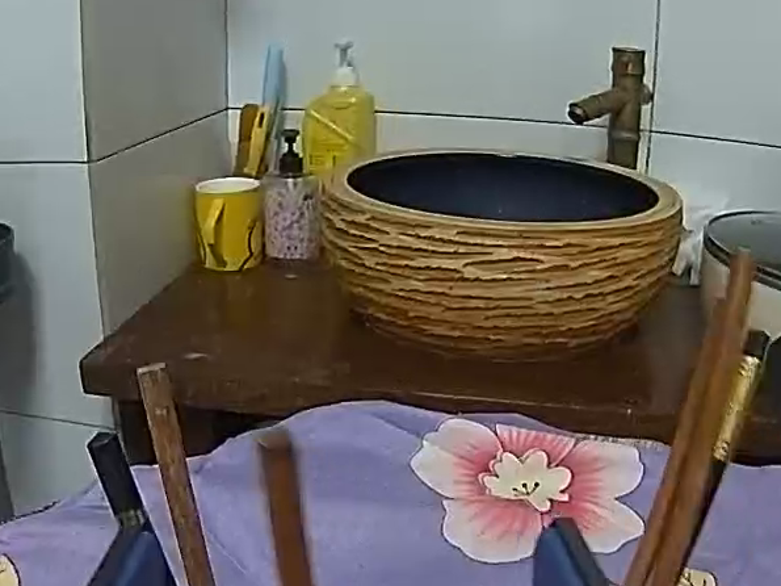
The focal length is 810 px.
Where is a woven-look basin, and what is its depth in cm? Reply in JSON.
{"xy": [471, 252], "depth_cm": 67.9}
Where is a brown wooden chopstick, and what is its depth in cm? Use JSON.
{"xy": [158, 400], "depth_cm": 19.4}
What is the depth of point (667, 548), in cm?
21.4
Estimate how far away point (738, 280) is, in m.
0.206
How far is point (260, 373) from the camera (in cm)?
73.9
